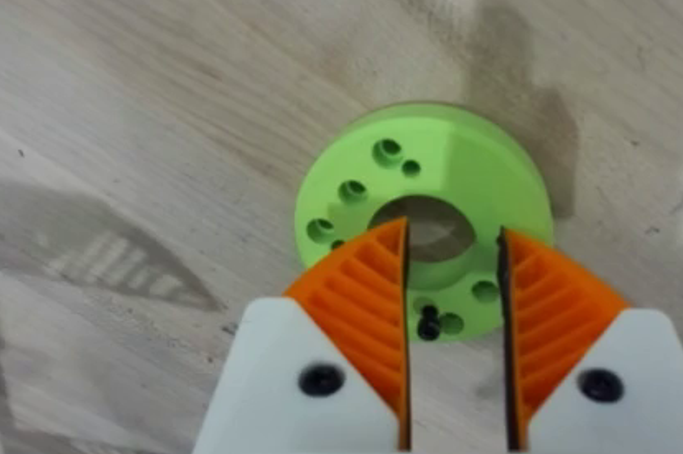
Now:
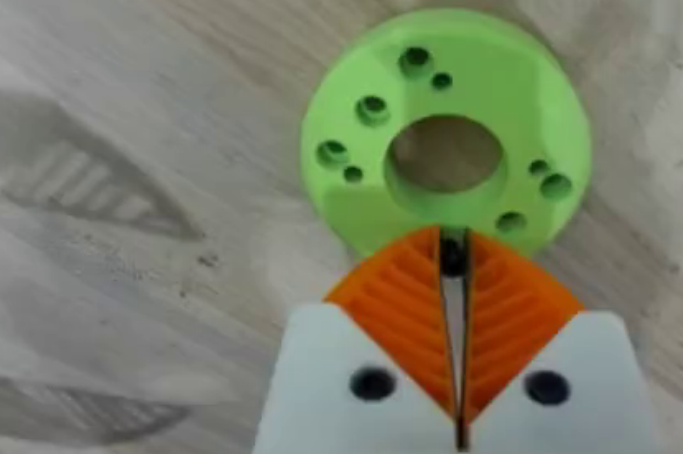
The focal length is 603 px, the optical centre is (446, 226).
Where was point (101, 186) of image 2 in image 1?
[139, 267]
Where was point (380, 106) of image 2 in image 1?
[361, 189]
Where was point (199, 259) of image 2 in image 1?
[223, 328]
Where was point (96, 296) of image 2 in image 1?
[137, 363]
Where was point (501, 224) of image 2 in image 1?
[476, 290]
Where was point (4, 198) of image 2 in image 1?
[61, 279]
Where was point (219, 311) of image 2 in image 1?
hidden
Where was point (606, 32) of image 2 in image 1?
[561, 117]
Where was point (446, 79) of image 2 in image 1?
[415, 164]
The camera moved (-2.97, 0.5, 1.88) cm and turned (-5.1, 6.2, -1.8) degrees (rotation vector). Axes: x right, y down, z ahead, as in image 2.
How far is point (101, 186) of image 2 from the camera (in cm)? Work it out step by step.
Same point in image 1: (139, 267)
Lens distortion: small
Corrected for the turn = (139, 267) rotated by (5.1, -6.2, 1.8) degrees = (52, 203)
Parallax in x = 52 - 101 = -49 px
Pixels from centre = 52 - 446 = -394 px
Depth = (focal length * move right - pixels from centre * move ahead) / parallax = (603 * (-2.97) - (-394) * 1.88) / (-49) = (-1790.91 - (-740.72)) / (-49) = -1050.19 / (-49) = 21.4 cm
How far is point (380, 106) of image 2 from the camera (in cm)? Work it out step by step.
Same point in image 1: (361, 189)
Lens distortion: small
Corrected for the turn = (361, 189) rotated by (5.1, -6.2, 1.8) degrees = (294, 129)
Parallax in x = 294 - 380 = -86 px
Pixels from centre = 294 - 446 = -152 px
Depth = (focal length * move right - pixels from centre * move ahead) / parallax = (603 * (-2.97) - (-152) * 1.88) / (-86) = (-1790.91 - (-285.76)) / (-86) = -1505.15 / (-86) = 17.5 cm
